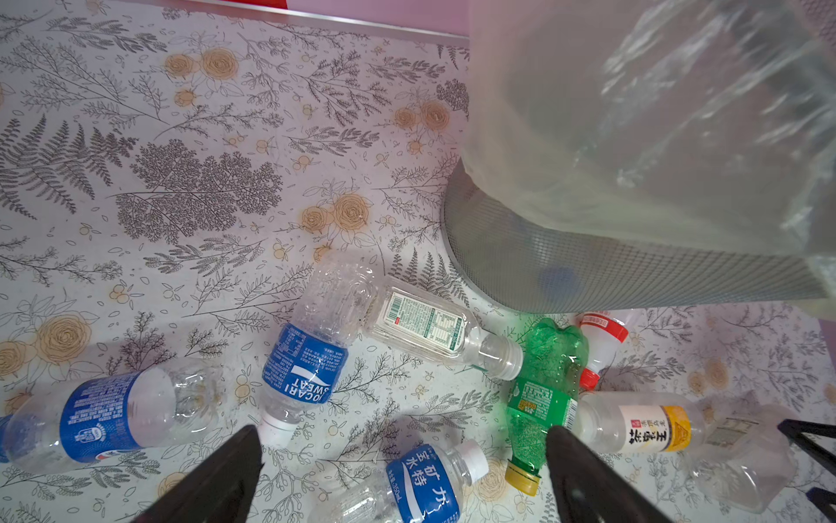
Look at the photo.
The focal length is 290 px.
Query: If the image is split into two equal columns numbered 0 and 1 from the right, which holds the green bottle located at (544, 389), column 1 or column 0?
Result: Column 0.
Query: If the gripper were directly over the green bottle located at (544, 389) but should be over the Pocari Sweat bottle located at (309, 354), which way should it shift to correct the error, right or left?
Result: Left.
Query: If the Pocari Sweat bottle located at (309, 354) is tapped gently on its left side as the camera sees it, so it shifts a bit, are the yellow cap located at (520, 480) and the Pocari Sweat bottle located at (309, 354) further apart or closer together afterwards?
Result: Closer together.
